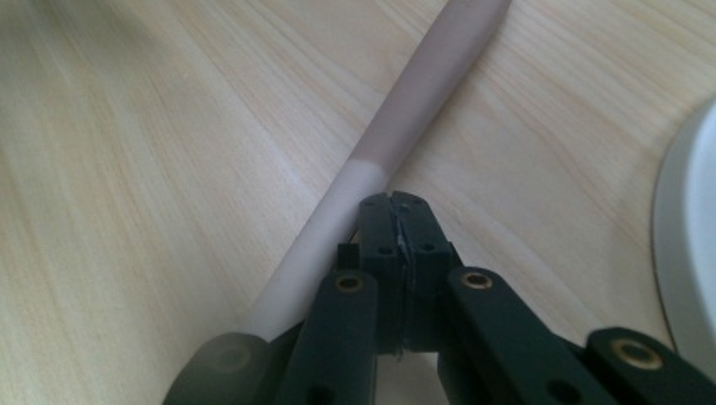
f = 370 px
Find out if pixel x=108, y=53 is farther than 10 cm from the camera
yes
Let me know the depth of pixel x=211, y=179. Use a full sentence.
The estimated depth of pixel x=211, y=179 from the camera is 12.8 cm.
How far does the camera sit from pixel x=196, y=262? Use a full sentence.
The z-distance from the camera to pixel x=196, y=262 is 11.4 cm.
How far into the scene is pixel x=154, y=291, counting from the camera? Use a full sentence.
Pixel x=154, y=291 is at a depth of 11.1 cm.
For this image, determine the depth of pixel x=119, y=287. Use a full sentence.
The estimated depth of pixel x=119, y=287 from the camera is 11.1 cm.
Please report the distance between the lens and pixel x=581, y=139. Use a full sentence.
In camera coordinates, pixel x=581, y=139 has a depth of 13.0 cm.
